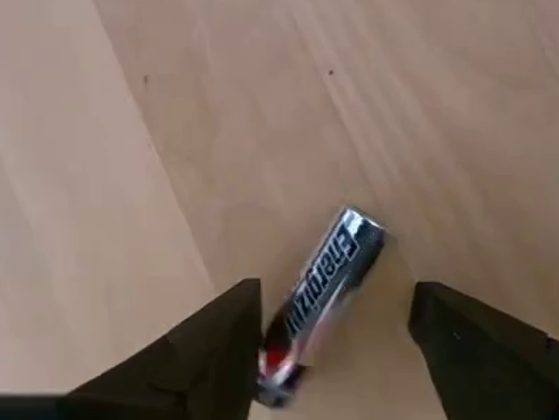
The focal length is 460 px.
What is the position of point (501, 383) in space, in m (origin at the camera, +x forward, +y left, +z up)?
(0.069, -0.034, -0.027)

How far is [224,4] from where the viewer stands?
0.118 m

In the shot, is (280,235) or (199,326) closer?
(199,326)

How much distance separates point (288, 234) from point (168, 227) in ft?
0.107

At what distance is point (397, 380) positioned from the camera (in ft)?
0.348

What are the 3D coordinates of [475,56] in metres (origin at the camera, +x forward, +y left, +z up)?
(0.101, -0.044, 0.034)

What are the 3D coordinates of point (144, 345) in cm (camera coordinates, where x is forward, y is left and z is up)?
(12.5, 3.6, -3.6)

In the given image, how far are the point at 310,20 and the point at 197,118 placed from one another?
3.7 cm

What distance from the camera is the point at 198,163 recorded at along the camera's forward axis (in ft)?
0.395

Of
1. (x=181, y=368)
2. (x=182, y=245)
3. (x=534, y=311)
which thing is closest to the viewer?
(x=181, y=368)

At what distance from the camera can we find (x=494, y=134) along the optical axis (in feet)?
0.326

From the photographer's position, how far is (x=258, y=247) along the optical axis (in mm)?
116

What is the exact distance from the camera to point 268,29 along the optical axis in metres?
0.115

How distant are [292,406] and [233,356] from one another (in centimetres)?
4.7

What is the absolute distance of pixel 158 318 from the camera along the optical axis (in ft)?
0.407

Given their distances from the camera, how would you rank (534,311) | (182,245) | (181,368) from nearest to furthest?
(181,368)
(534,311)
(182,245)

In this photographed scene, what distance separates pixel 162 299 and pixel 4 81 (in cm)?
7.9

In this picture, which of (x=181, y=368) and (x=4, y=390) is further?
(x=4, y=390)

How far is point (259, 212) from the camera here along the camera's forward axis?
116 millimetres

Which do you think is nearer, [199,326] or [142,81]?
[199,326]

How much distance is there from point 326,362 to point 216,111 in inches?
2.68

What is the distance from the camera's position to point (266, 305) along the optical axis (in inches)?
4.54
